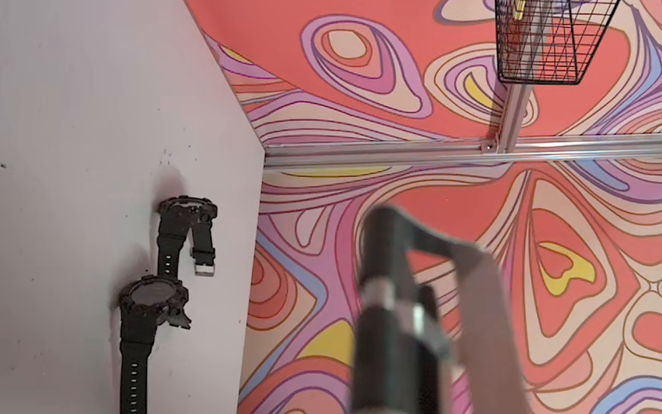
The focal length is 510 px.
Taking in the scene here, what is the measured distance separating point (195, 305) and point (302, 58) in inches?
14.18

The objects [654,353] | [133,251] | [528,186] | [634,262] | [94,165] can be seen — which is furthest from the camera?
[528,186]

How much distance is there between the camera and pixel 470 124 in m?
0.890

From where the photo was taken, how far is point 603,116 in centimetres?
84.3

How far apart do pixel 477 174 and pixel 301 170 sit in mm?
335

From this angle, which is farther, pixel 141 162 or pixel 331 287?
pixel 331 287

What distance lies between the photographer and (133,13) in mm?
536

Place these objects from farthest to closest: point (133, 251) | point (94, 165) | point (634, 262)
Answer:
point (634, 262), point (133, 251), point (94, 165)

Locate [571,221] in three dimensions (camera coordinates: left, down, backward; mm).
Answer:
(-437, 26, -857)

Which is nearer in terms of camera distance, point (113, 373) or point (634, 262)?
point (113, 373)

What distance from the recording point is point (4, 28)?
379 mm

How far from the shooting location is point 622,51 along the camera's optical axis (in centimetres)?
70.9

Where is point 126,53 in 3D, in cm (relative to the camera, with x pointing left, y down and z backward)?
(18.7, -13.8, -52.3)

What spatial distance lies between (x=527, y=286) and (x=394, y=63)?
412 millimetres

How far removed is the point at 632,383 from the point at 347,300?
47.3 cm

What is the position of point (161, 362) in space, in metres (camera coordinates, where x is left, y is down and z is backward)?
(0.164, 0.147, -0.570)

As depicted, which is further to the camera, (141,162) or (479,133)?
(479,133)

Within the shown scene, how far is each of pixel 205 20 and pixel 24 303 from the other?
0.442 m

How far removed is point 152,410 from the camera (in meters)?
0.552

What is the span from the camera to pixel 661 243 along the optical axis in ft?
2.658

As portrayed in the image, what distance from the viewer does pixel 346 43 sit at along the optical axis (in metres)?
0.739

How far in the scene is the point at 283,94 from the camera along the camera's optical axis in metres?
0.847

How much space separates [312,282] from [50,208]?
52.7 cm
